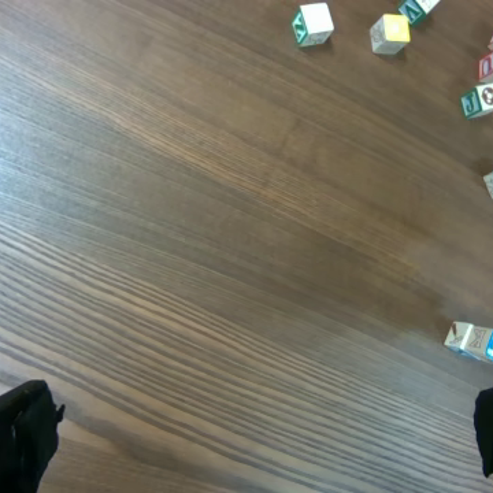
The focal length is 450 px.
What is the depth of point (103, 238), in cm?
40.7
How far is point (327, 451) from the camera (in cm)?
45.2
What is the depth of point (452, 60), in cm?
53.9
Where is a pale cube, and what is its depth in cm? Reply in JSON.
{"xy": [314, 21], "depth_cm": 45.5}
